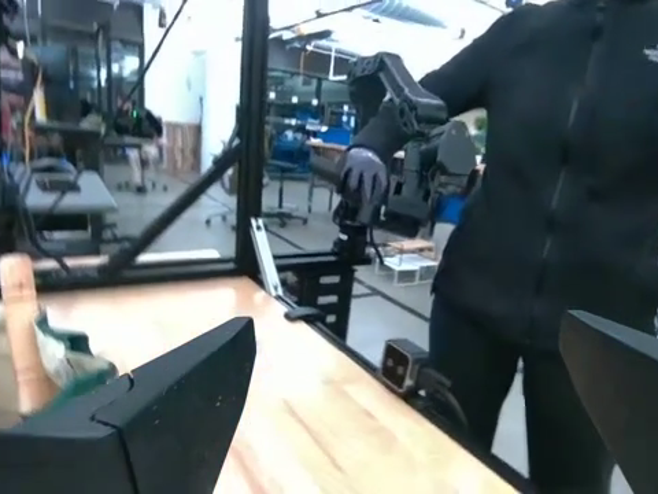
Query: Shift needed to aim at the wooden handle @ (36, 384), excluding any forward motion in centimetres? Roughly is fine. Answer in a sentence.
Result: The in-plane displacement between the gripper axis and the wooden handle @ (36, 384) amounts to 19 centimetres to the left and 10 centimetres down.
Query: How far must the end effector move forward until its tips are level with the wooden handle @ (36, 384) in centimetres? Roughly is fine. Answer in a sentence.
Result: The axial distance from the jaws to the wooden handle @ (36, 384) is 11 centimetres.
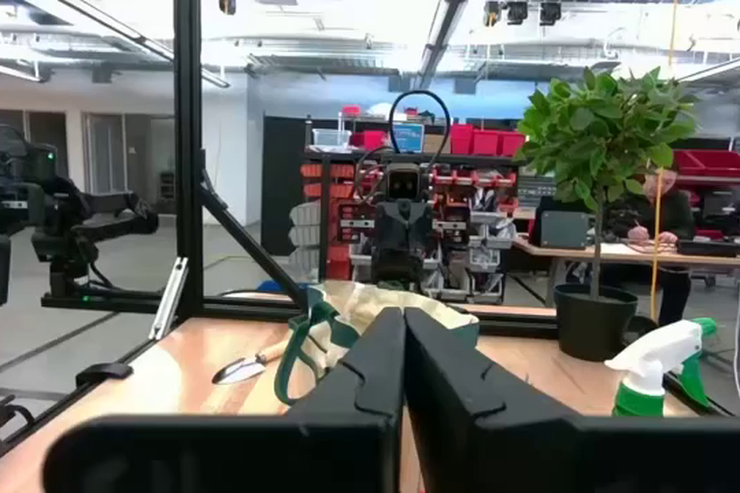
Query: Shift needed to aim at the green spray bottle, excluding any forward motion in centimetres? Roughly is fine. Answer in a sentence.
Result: The in-plane displacement between the gripper axis and the green spray bottle amounts to 22 centimetres to the right and 13 centimetres down.
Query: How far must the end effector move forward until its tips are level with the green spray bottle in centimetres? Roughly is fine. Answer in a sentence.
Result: The axial distance from the jaws to the green spray bottle is 18 centimetres.
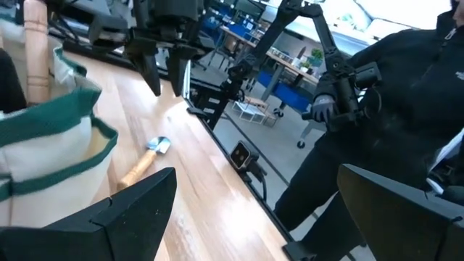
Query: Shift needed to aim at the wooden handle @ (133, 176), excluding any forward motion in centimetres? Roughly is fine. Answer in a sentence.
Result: The in-plane displacement between the gripper axis and the wooden handle @ (133, 176) amounts to 14 centimetres to the left and 10 centimetres down.
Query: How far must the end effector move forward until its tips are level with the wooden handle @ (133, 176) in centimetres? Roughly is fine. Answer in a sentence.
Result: The axial distance from the jaws to the wooden handle @ (133, 176) is 17 centimetres.
